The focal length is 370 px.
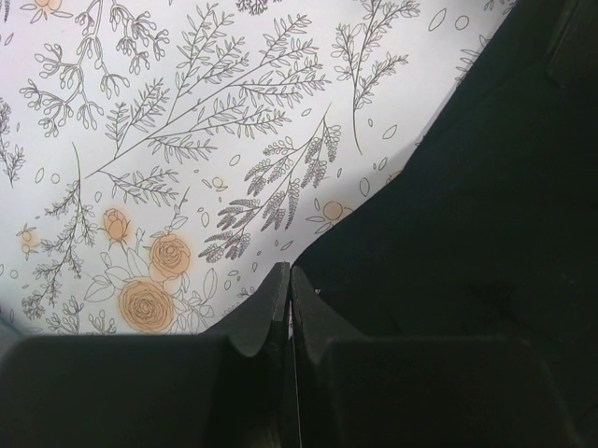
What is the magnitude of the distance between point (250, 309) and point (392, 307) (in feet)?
0.428

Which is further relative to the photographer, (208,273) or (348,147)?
(208,273)

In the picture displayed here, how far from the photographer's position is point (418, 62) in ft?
0.586

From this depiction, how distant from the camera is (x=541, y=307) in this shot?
18.6 centimetres

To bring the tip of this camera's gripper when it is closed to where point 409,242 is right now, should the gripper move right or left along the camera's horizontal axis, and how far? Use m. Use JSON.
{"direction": "right", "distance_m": 0.064}

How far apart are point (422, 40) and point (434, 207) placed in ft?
0.269

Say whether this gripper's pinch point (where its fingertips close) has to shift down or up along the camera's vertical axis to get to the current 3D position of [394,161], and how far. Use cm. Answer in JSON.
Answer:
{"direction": "up", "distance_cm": 5.2}

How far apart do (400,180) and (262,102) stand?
0.084 meters

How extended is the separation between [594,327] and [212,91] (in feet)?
0.760

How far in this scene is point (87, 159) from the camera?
0.220 m

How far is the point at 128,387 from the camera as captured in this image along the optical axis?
31mm

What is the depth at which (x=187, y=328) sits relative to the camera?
23.4 centimetres

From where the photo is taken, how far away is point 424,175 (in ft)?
0.613

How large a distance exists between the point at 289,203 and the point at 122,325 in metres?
0.141

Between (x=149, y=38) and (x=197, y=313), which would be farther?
(x=197, y=313)

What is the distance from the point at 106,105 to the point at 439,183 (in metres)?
0.190

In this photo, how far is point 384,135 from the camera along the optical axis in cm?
18.9

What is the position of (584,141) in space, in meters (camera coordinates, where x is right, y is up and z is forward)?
(0.136, 0.040, 0.168)

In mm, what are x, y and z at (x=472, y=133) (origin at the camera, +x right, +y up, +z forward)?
(88, 46, 178)

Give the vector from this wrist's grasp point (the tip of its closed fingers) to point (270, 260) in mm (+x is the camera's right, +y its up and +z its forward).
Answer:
(-11, -2, 66)

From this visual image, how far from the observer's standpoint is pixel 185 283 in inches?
8.95

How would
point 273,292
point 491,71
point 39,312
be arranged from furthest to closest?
point 39,312, point 491,71, point 273,292

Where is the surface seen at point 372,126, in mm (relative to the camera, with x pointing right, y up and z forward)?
(42, 52, 189)

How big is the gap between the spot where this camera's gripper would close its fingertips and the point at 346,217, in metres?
0.066

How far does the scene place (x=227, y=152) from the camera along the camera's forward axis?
0.205m

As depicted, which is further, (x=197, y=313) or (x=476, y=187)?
(x=197, y=313)

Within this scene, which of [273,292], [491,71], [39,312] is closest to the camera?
[273,292]
